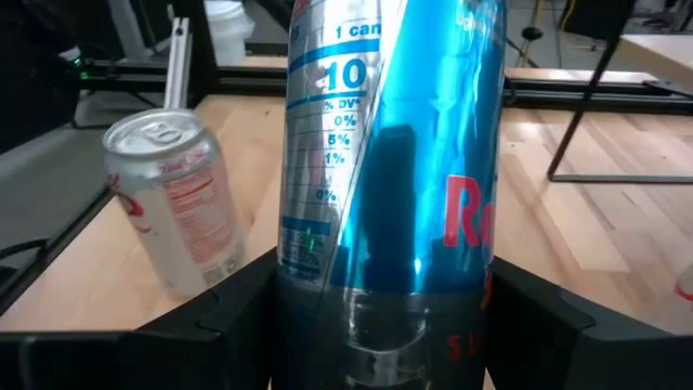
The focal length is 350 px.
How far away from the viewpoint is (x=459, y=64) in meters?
0.072

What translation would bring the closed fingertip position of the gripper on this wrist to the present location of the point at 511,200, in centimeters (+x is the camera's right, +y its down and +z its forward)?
(15.6, -1.4, 23.9)

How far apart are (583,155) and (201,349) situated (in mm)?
483

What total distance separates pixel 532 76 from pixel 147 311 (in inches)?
25.11

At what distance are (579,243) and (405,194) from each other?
307mm

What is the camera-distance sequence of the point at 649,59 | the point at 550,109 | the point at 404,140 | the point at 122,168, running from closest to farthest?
the point at 404,140 → the point at 122,168 → the point at 649,59 → the point at 550,109

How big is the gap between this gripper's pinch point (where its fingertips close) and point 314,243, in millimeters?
40

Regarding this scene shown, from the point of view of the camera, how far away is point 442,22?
0.071 metres

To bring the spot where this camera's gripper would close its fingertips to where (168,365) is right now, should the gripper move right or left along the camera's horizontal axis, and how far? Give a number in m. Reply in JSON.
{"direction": "left", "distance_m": 0.033}

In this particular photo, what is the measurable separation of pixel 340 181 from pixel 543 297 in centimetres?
4.7

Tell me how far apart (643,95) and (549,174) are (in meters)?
0.295

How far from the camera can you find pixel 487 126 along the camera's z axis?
7.7cm

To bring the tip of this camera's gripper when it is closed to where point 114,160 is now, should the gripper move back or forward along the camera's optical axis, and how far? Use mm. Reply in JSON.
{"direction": "forward", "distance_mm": 78}

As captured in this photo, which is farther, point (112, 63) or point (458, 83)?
point (112, 63)

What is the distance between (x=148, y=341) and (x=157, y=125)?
0.196 m

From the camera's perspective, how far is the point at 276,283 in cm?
8.4

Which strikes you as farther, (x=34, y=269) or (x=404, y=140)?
(x=34, y=269)

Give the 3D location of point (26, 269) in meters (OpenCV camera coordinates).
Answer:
(-0.247, 0.056, 0.271)

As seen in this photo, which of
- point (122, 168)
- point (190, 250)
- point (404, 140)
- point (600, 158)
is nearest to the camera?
point (404, 140)

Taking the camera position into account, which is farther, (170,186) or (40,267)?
(40,267)

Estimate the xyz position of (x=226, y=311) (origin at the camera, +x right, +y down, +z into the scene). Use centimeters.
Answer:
(-2.2, 2.1, 6.5)

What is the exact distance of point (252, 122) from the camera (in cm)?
46.7

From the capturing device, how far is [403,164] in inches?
2.76

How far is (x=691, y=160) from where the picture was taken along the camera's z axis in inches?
16.16

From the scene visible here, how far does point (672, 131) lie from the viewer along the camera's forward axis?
0.467 meters

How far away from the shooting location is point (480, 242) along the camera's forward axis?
0.247ft

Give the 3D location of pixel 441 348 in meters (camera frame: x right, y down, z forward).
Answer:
(0.019, 0.030, 0.070)
